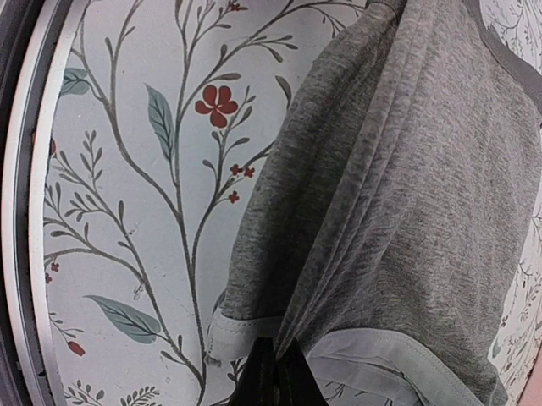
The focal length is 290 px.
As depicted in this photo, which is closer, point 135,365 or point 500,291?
point 135,365

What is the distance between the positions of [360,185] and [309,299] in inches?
1.90

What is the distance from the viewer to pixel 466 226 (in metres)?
0.132

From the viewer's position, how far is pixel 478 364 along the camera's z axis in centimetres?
13.8

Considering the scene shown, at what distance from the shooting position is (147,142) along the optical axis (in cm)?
9.8

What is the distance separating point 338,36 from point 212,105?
2.55 inches

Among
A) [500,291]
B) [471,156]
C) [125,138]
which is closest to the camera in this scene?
[125,138]

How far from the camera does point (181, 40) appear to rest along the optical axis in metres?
0.097

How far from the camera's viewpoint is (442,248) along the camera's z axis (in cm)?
12.5

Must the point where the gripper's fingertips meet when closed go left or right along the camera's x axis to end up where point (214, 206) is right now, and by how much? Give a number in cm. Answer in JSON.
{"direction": "left", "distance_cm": 2.3}

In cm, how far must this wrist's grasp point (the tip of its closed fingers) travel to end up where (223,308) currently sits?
2.8

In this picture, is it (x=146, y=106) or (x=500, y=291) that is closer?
(x=146, y=106)

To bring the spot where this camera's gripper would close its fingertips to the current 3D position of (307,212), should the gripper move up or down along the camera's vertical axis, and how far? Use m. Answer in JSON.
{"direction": "up", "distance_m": 0.048}

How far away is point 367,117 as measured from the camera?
0.104 m

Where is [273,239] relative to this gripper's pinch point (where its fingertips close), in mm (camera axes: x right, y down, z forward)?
(-1, -37, 16)

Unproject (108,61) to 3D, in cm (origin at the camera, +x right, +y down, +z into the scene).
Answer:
(-6.4, -5.4, 9.1)

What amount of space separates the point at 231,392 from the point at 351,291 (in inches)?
2.95

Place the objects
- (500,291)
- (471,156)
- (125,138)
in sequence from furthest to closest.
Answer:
(500,291), (471,156), (125,138)

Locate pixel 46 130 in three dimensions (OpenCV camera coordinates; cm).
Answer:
(-8.8, -2.7, 8.6)

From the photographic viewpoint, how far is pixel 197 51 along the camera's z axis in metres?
0.100

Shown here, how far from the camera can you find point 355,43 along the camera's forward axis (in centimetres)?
10.7

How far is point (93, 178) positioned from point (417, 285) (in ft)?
0.487

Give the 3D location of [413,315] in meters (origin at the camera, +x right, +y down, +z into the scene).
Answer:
(0.071, 0.058, 0.126)

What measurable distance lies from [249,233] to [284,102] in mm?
53

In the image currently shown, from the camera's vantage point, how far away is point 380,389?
13.5 cm

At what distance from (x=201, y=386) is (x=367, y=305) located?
85 mm
